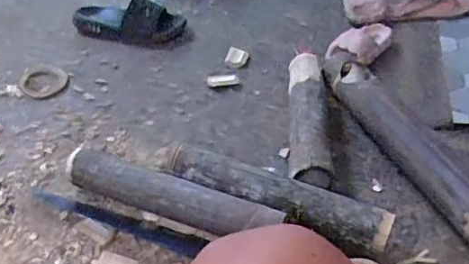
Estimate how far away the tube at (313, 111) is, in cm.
96.3
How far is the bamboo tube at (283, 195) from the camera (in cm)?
83.4
